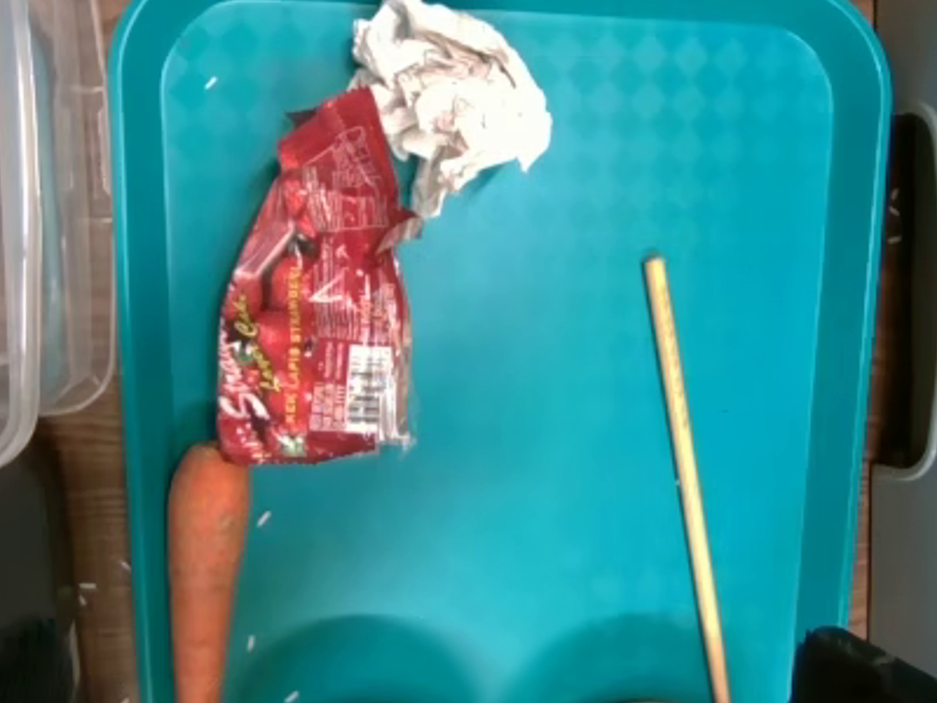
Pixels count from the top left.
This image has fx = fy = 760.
Determine whether the carrot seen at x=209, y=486 is within 0.4 m of the end-effector fingertips.
Answer:
yes
how much to nudge the hand left or right for the snack wrapper seen at x=315, y=329
Answer:
The left/right gap between the gripper fingers and the snack wrapper seen at x=315, y=329 measures 0.04 m to the left.
Could you tell me how far to the left or right the chopstick is from the fingers?
Answer:
The lateral shift required before the jaws line up with the chopstick is 0.09 m to the right.
How far would my fingertips travel in a straight line to get to the tray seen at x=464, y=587?
Answer:
The tray sits 0.24 m from the gripper's fingertips.
how far till the fingertips are even with the chopstick
Answer:
The approach-axis offset between the TCP and the chopstick is 0.23 m.
